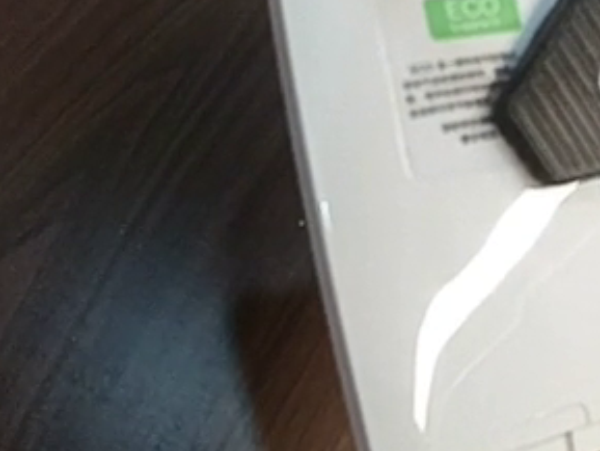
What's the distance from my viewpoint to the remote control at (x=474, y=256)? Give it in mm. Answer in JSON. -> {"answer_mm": 94}
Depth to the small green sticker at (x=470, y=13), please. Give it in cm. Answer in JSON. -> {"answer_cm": 9.4}
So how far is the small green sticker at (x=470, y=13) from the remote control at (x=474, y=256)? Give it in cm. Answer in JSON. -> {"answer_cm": 3.5}
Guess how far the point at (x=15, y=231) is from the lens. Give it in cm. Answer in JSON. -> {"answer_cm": 24.1}
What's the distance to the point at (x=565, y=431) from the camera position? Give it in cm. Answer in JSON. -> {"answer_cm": 9.4}
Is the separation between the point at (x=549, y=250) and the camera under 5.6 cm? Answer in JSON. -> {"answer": false}
